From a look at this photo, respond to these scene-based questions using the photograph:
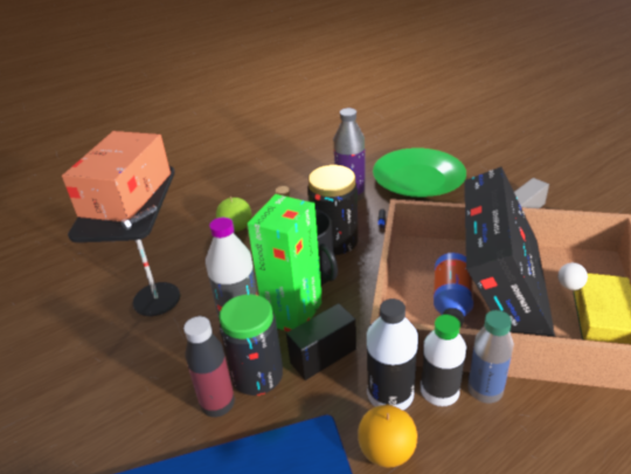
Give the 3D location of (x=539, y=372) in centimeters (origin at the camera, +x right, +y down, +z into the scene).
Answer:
(30.1, 18.2, 74.7)

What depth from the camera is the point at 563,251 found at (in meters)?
0.955

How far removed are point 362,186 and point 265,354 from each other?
48.7cm

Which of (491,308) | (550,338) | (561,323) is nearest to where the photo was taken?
(550,338)

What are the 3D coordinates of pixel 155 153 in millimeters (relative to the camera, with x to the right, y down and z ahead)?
(-229, -119, 804)

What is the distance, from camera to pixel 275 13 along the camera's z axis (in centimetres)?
218.0

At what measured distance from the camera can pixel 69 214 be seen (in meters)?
1.143

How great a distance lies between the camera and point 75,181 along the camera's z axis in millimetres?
734

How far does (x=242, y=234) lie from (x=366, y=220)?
0.236 metres

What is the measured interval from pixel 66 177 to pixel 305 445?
457mm

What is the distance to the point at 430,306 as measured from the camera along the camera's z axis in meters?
0.873

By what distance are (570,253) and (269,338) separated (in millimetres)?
560

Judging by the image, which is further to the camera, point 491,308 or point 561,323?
point 561,323

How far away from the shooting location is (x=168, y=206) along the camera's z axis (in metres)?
1.144

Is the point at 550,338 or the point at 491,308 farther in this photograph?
the point at 491,308

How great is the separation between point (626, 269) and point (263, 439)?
0.634 m

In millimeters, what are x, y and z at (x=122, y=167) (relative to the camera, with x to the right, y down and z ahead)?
(-254, -91, 739)

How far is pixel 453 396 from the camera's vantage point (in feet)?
2.390

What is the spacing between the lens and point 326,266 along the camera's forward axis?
3.002 feet

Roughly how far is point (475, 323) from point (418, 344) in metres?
0.128

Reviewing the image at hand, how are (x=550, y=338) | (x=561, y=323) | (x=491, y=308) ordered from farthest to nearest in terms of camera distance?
1. (x=561, y=323)
2. (x=491, y=308)
3. (x=550, y=338)

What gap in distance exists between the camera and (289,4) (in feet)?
7.463
